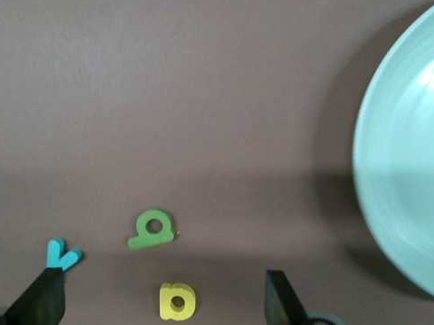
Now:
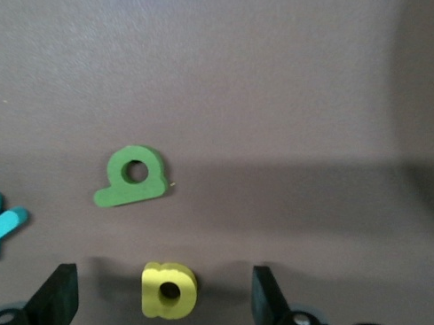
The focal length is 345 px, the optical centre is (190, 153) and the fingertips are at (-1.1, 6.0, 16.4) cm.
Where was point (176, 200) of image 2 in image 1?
[180, 243]
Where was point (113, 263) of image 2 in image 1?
[140, 284]
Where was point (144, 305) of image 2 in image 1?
[161, 312]
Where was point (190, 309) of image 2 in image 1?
[191, 313]
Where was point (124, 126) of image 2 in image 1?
[146, 195]
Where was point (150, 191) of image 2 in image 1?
[164, 238]
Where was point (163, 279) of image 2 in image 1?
[173, 294]
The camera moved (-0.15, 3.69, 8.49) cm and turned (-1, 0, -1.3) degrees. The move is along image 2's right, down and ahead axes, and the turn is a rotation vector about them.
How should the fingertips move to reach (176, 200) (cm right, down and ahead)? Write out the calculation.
Match in image 1: (180, 243)
Lens distortion: small
With the camera's turn undone = (180, 243) rotated by (1, 0, 1.3) degrees = (178, 236)
Shift in y = 236 - 200 = 36 px
Pixels from centre = 236 - 153 = 83 px
Depth = (focal length * move down - pixels from centre * move ahead) / shift = (345 * 3.69 - 83 * 8.49) / 36 = (1273.05 - 704.67) / 36 = 568.38 / 36 = 15.8 cm
Right of the camera = (x - centre x) * depth / focal length = (176 - 190) * 15.8 / 345 = -0.6 cm
Down from the camera = (y - centre y) * depth / focal length = (200 - 153) * 15.8 / 345 = 2.2 cm
From the fingertips = (right, down, depth) - fingertips = (-0.6, 2.2, 15.8) - (-1.1, 6.0, 16.4) = (0.5, -3.8, -0.6) cm
Is that point where the fingertips would close? no
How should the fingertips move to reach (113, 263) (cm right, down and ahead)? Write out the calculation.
Match in image 1: (140, 284)
Lens distortion: small
With the camera's turn undone = (140, 284) rotated by (1, 0, 1.3) degrees = (137, 276)
Shift in x = 137 - 113 = 24 px
Pixels from centre = 137 - 190 = -53 px
Depth = (focal length * move right - pixels from centre * move ahead) / shift = (345 * (-0.15) - (-53) * 8.49) / 24 = (-51.75 - (-449.97)) / 24 = 398.22 / 24 = 16.6 cm
Right of the camera = (x - centre x) * depth / focal length = (113 - 190) * 16.6 / 345 = -3.7 cm
Down from the camera = (y - centre y) * depth / focal length = (263 - 153) * 16.6 / 345 = 5.3 cm
From the fingertips = (right, down, depth) - fingertips = (-3.7, 5.3, 16.6) - (-1.1, 6.0, 16.4) = (-2.6, -0.7, 0.2) cm
Is that point where the fingertips would close? maybe
